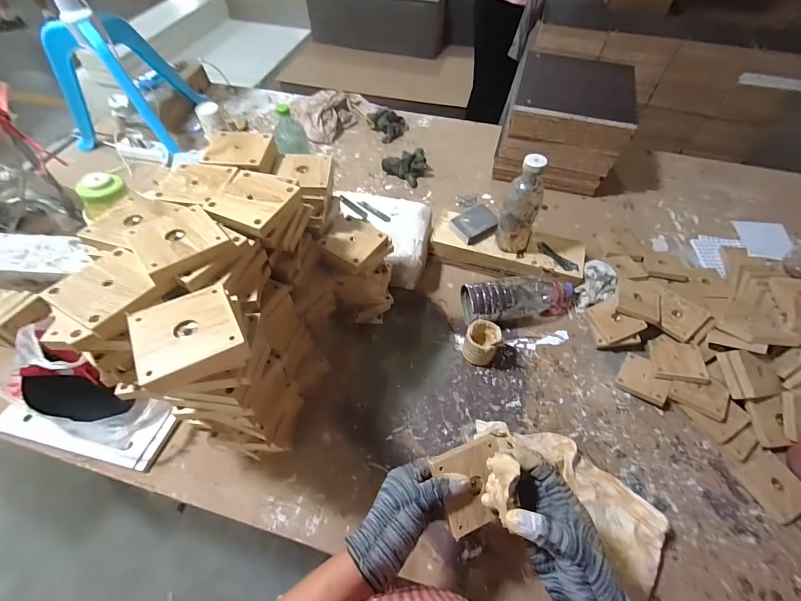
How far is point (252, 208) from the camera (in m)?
0.42
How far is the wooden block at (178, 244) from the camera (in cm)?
37.8
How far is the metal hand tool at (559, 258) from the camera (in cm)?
79.7
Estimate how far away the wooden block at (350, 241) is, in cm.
56.5
